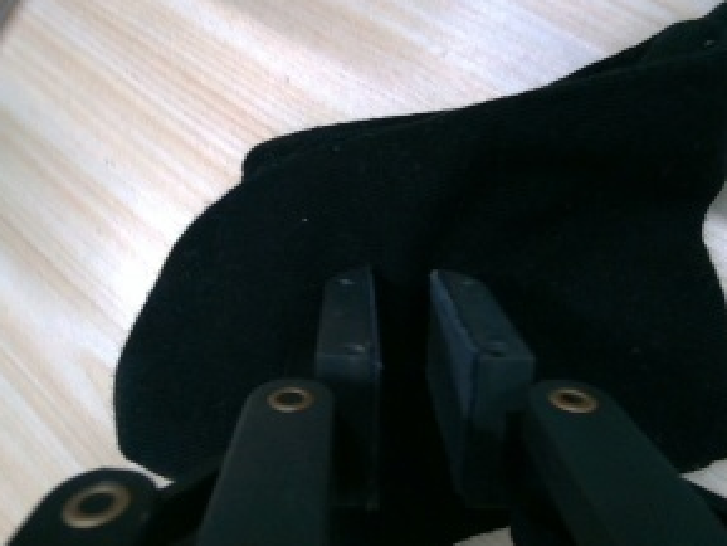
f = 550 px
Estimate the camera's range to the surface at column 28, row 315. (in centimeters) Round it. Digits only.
16
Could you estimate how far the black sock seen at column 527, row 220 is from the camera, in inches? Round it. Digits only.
4
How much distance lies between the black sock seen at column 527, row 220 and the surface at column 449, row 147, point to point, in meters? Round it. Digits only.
0.02
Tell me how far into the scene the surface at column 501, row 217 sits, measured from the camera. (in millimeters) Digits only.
115
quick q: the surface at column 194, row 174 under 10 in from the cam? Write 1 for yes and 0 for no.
1
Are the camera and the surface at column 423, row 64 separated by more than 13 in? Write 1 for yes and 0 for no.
0
